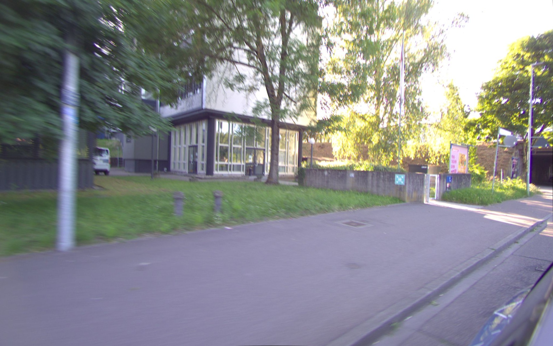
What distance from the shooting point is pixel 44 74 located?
4302 mm

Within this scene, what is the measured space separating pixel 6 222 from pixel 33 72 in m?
2.61

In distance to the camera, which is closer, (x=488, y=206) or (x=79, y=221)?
(x=79, y=221)

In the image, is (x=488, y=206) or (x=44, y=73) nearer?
(x=44, y=73)

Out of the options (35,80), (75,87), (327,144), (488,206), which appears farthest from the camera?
(327,144)

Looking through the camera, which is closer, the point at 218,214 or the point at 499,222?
the point at 218,214

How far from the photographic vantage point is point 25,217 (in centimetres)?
521

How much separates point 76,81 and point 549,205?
18.1m

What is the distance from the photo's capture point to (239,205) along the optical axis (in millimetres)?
7137

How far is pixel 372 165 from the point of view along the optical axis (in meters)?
19.1

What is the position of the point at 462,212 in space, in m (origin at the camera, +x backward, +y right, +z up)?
(-9.64, 6.39, -1.37)

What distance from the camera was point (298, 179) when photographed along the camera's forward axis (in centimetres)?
1649

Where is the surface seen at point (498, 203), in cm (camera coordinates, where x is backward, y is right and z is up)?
(-1307, 1034, -147)

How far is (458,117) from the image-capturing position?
958 inches

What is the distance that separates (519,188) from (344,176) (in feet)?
43.4

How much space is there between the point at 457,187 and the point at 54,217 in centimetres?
1726

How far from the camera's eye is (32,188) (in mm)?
9233

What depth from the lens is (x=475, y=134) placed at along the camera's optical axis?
2518cm

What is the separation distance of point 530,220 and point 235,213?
8740 mm

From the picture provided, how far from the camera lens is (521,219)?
8467 millimetres

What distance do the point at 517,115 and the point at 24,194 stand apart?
3386 centimetres

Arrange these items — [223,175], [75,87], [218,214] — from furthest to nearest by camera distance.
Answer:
[223,175], [218,214], [75,87]

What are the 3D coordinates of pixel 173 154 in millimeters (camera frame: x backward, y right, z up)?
(-27574, -9562, 1366)
